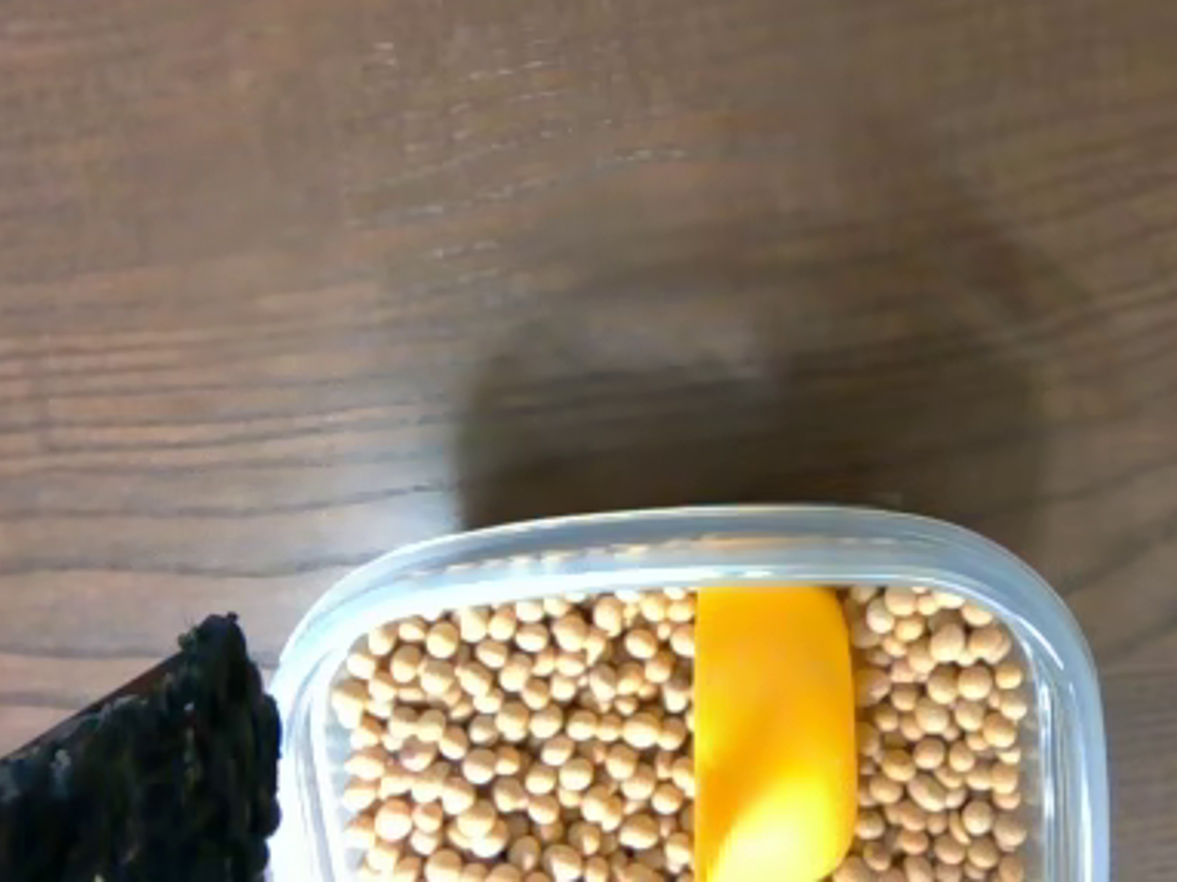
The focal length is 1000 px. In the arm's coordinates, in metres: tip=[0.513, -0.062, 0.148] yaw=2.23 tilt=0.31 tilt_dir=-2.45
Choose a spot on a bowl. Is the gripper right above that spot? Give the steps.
Bowl: pixel (720, 545)
Spot straight below the gripper: (738, 392)
Offset right in the image ≈ -0.003 m
Offset up in the image ≈ -0.015 m
Image right, in the arm's axes = (cos(yaw), sin(yaw)) = (cos(2.23), sin(2.23)) = (-0.612, 0.790)
Image up, in the arm's axes = (-sin(yaw), cos(yaw)) = (-0.790, -0.612)
Move = offset right · image right + offset up · image up = -0.003 · (-0.612, 0.790) + (-0.015) · (-0.790, -0.612) = (0.014, 0.007) m
Target = tip + move = (0.513, -0.062) + (0.014, 0.007) = (0.527, -0.055) m
Length of the move = √(0.014² + 0.007²) = 0.016 m
Lined up (within 0.02 m)? 0.016 < 0.02, so yes
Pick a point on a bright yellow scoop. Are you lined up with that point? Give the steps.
Bright yellow scoop: pixel (775, 668)
Spot straight below the gripper: (738, 392)
Offset right in the image ≈ 0.007 m
Offset up in the image ≈ -0.040 m
Image right, in the arm's axes = (cos(yaw), sin(yaw)) = (cos(2.23), sin(2.23)) = (-0.612, 0.790)
Image up, in the arm's axes = (-sin(yaw), cos(yaw)) = (-0.790, -0.612)
Move = offset right · image right + offset up · image up = 0.007 · (-0.612, 0.790) + (-0.040) · (-0.790, -0.612) = (0.027, 0.030) m
Target = tip + move = (0.513, -0.062) + (0.027, 0.030) = (0.540, -0.032) m
Length of the move = √(0.027² + 0.030²) = 0.040 m
Lined up (within 0.02 m)? 0.040 ≥ 0.02, so no
